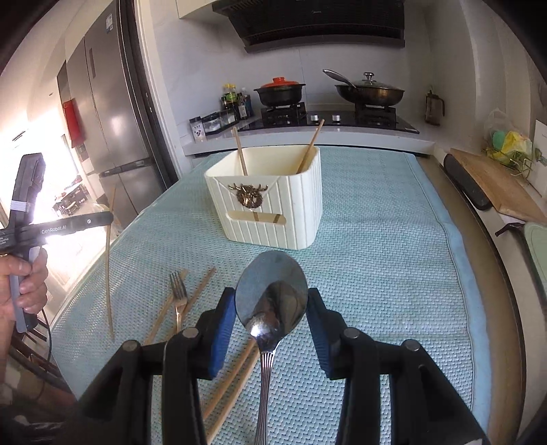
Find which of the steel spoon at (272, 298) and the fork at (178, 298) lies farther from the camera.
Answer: The fork
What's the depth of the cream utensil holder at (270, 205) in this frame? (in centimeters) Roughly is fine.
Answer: 28cm
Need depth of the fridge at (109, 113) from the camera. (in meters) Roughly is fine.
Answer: 0.75m
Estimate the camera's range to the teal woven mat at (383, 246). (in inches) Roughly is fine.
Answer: 12in
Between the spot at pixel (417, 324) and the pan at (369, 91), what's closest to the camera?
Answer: The spot at pixel (417, 324)
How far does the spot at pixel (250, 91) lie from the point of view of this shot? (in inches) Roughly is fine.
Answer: 43in
